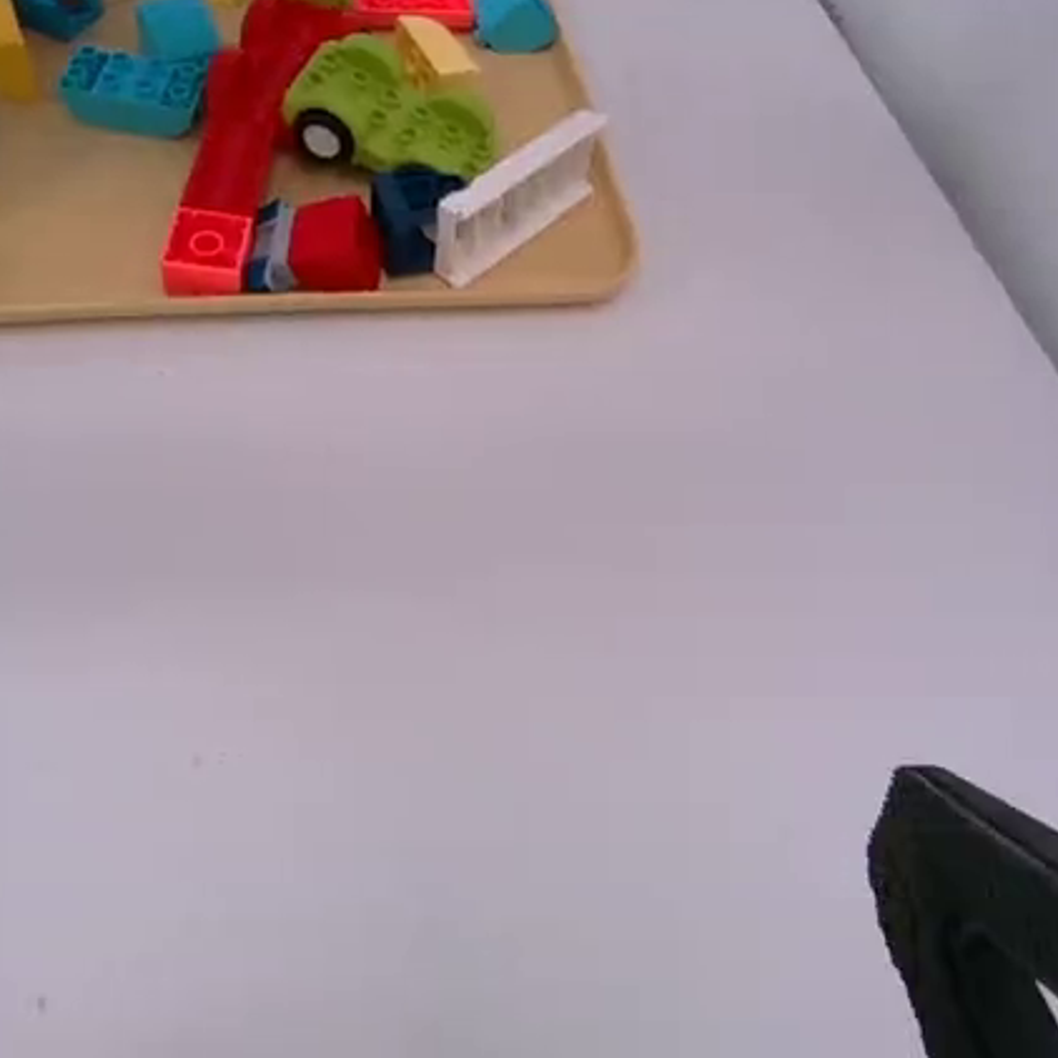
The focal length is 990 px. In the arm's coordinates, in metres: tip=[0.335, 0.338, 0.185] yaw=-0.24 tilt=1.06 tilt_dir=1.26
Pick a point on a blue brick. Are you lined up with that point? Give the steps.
Blue brick: at (134, 91)
Going straight down, the gripper lands at: (330, 1032)
Error right in the picture ≈ -0.105 m
Error up in the picture ≈ 0.371 m
Picture right, in the arm's axes = (cos(yaw), sin(yaw)) = (cos(-0.24), sin(-0.24)) = (0.971, -0.238)
Picture up, in the arm's axes = (-sin(yaw), cos(yaw)) = (0.238, 0.971)
Move = error right · picture right + error up · picture up = -0.105 · (0.971, -0.238) + 0.371 · (0.238, 0.971) = (-0.014, 0.385) m
New position = tip + move = (0.335, 0.338) + (-0.014, 0.385) = (0.321, 0.723) m
Length of the move = √((-0.014)² + 0.385²) = 0.385 m
Lined up (within 0.02 m)? 0.385 ≥ 0.02, so no
